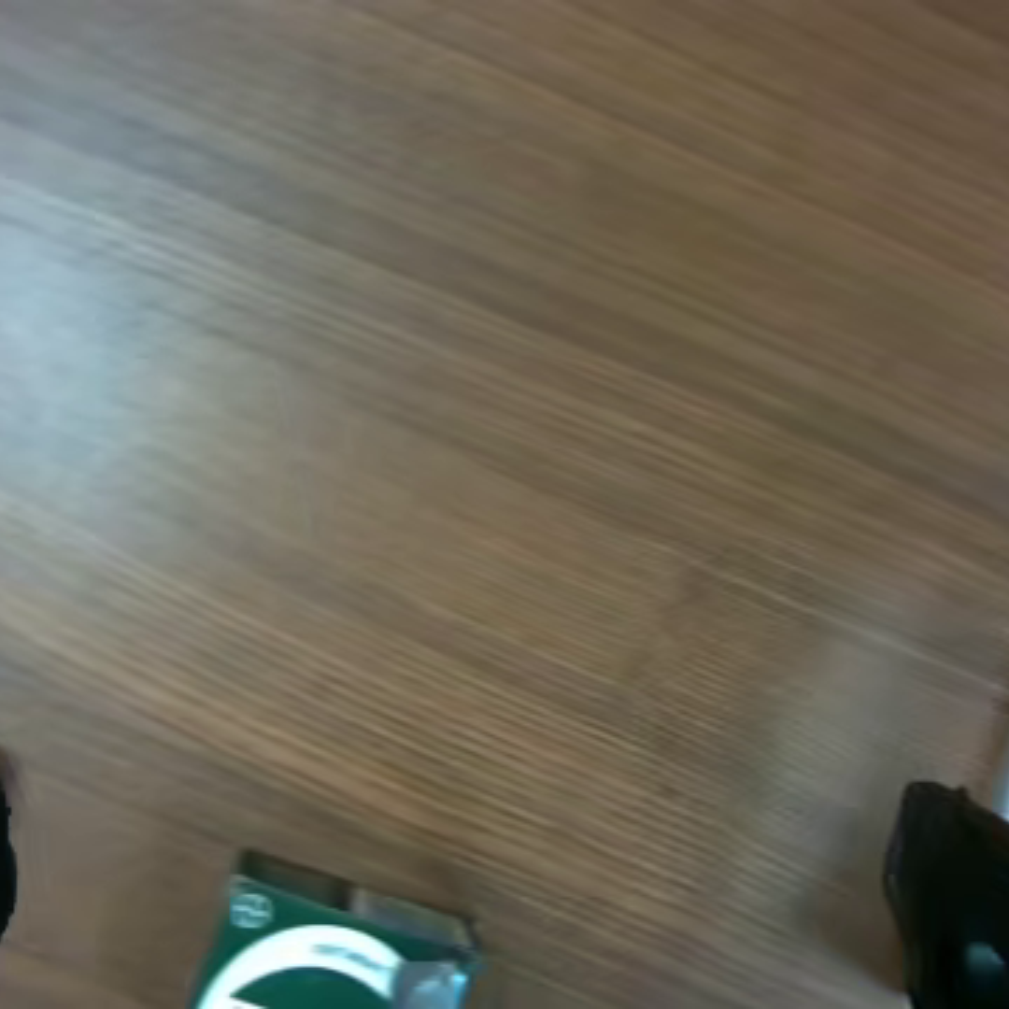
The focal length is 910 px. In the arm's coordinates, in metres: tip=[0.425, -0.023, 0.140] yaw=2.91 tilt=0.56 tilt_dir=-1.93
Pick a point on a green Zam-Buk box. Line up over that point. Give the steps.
Green Zam-Buk box: pixel (326, 943)
Spot straight below the gripper: (407, 687)
Gap right in the picture ≈ -0.019 m
Gap up in the picture ≈ -0.056 m
Picture right, in the arm's axes = (cos(yaw), sin(yaw)) = (cos(2.91), sin(2.91)) = (-0.973, 0.230)
Picture up, in the arm's axes = (-sin(yaw), cos(yaw)) = (-0.230, -0.973)
Move = gap right * picture right + gap up * picture up = -0.019 * (-0.973, 0.230) + (-0.056) * (-0.230, -0.973) = (0.031, 0.050) m
Goal = tip + move = (0.425, -0.023) + (0.031, 0.050) = (0.456, 0.027) m
Length of the move = sqrt(0.031^2 + 0.050^2) = 0.059 m
Lined up before moving (within 0.02 m)? 0.059 >= 0.02, so no
